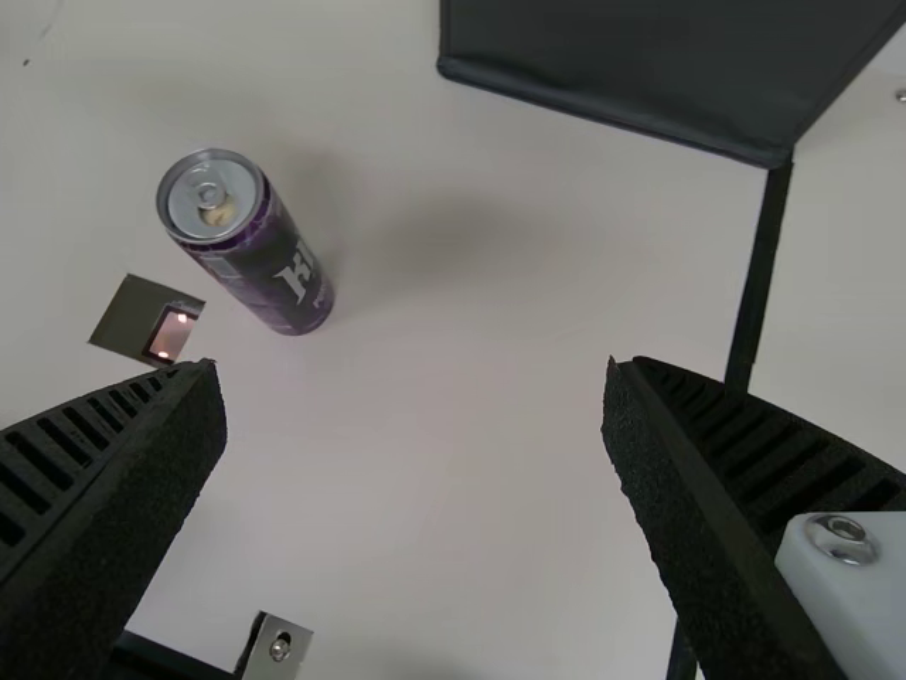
### 90 mm wide hole, the can near (221, 211) pass or not
(yes/no)
Yes

### What's the distance to the can near (221, 211) from the camera position? [millimetres]
275

